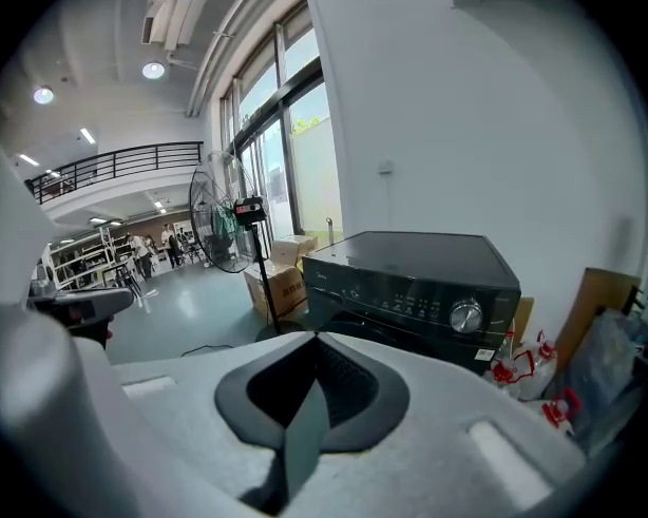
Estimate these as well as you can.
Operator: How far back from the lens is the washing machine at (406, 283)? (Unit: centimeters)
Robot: 30.7 centimeters
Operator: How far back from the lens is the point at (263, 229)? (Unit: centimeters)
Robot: 261.5 centimeters
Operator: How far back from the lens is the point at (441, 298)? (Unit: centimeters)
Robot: 26.5 centimeters
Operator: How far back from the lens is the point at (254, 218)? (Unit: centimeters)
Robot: 88.0 centimeters
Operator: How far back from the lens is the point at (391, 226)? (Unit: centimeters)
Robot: 100.9 centimeters
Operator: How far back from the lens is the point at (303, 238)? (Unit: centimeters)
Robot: 164.8 centimeters
